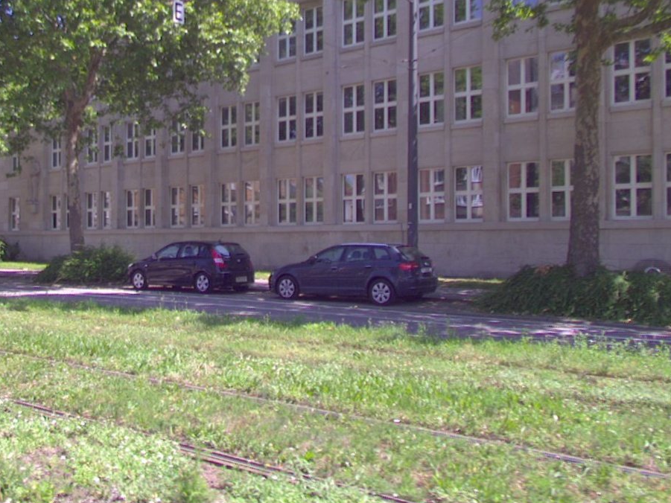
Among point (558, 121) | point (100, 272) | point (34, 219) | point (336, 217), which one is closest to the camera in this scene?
point (100, 272)

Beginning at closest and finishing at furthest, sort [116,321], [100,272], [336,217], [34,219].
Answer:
[116,321], [100,272], [336,217], [34,219]

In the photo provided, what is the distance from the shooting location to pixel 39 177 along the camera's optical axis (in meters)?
41.0

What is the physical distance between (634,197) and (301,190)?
1242 cm

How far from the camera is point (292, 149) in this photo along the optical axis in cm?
3167

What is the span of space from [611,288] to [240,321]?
25.8 ft

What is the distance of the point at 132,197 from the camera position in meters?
37.3

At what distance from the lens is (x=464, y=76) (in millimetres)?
31114

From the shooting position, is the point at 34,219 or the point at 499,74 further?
the point at 34,219

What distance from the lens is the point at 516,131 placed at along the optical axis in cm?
2669

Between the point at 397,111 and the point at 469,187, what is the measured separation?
7.85m

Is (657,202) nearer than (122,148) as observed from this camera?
Yes

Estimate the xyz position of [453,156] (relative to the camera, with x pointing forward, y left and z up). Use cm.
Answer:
(2787, -415, 336)

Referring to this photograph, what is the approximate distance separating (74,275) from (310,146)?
38.6 feet

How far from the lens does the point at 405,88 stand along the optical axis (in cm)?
2847

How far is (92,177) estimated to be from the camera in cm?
3883

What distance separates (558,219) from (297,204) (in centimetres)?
1051

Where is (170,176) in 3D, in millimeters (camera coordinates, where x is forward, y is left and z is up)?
(35595, 8043, 3560)

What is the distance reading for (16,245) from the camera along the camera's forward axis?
130ft

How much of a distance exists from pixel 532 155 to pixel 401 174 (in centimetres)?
458

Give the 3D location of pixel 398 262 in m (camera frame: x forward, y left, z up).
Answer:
(17.26, -1.36, -0.23)

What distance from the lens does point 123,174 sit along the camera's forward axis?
37.5 metres

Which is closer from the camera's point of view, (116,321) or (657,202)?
(116,321)
